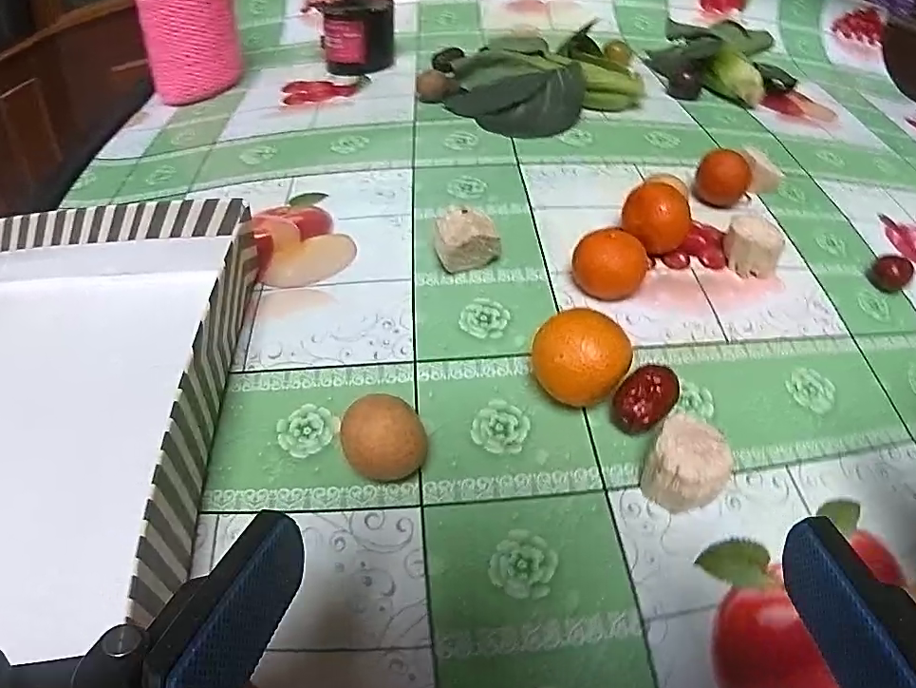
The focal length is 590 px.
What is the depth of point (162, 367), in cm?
19.4
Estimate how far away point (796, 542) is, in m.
0.10
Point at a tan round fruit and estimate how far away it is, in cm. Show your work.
Position in the image: (383, 439)
Edge pixels: (361, 396), (402, 478)
Size in pixels = sqrt((402 - 361)**2 + (478 - 396)**2) = 92 px
True size ~ 2.8 cm
Distance = focal length * true size / size in pixels = 590 * 2.8 / 92 = 18.0 cm
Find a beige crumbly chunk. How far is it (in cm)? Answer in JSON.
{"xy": [688, 465], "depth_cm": 17.3}
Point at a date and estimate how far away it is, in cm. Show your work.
Position in the image: (645, 396)
Edge pixels: (616, 425), (672, 370)
Size in pixels = sqrt((672 - 616)**2 + (425 - 370)**2) = 78 px
True size ~ 2.8 cm
Distance = focal length * true size / size in pixels = 590 * 2.8 / 78 = 21.2 cm
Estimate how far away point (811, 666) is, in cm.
14.5
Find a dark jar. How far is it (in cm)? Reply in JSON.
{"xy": [356, 19], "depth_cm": 36.6}
